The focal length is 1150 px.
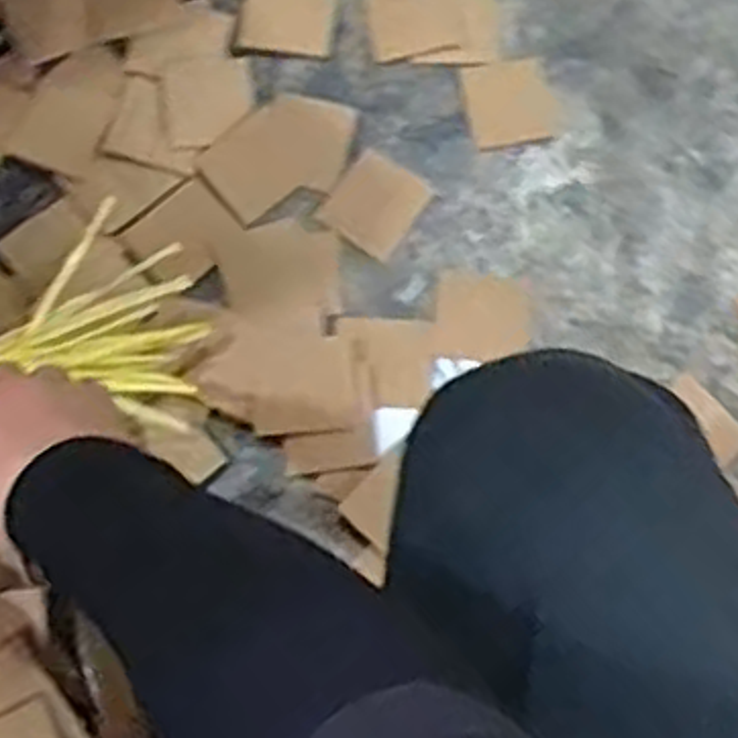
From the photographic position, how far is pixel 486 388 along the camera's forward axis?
18.40 inches

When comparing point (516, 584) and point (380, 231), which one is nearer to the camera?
point (516, 584)

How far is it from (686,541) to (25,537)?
291 mm

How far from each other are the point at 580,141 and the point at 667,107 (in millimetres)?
75

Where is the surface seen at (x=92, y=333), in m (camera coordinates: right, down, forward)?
(-0.175, -0.025, 0.760)

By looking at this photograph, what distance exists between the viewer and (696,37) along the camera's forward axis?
33.77 inches

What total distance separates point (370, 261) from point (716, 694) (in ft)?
1.660

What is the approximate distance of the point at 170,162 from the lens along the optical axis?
864mm

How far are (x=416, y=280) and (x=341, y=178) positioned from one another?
0.097 meters

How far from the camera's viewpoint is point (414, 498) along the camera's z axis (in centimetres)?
46.9

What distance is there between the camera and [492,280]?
0.844 m

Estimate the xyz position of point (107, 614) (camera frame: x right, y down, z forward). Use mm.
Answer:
(-114, 106, 545)

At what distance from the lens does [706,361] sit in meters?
0.821

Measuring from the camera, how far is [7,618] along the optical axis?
2.258 ft

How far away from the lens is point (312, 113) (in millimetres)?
871

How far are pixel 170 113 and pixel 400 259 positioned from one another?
20.7 cm

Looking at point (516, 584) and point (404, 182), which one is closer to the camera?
point (516, 584)

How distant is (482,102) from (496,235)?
106mm

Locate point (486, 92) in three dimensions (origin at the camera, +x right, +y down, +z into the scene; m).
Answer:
(0.090, -0.213, 0.866)

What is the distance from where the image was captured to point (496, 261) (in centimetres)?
84.7
